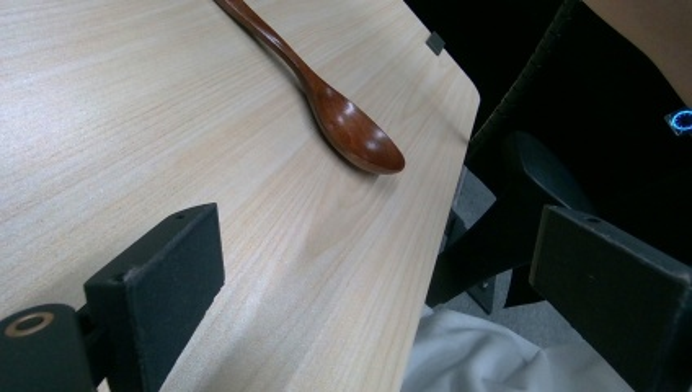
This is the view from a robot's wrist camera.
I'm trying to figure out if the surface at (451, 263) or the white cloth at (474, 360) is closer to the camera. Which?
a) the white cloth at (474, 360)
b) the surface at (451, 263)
a
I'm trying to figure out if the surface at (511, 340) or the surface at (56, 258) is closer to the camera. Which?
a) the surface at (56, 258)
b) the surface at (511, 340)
a
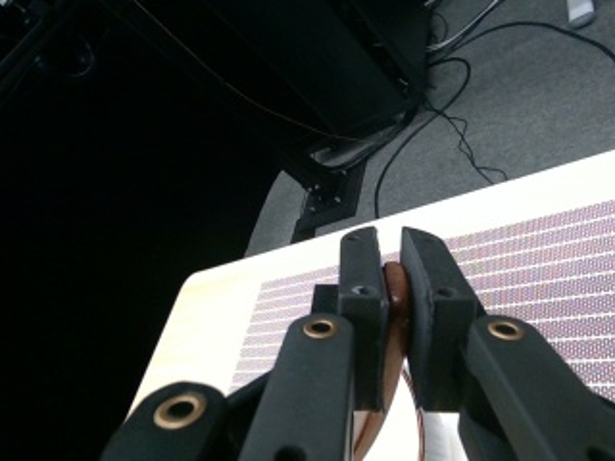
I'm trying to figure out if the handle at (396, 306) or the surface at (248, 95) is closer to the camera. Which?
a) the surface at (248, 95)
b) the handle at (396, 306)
b
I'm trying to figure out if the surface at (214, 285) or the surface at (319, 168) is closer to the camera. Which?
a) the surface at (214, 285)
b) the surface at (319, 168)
a
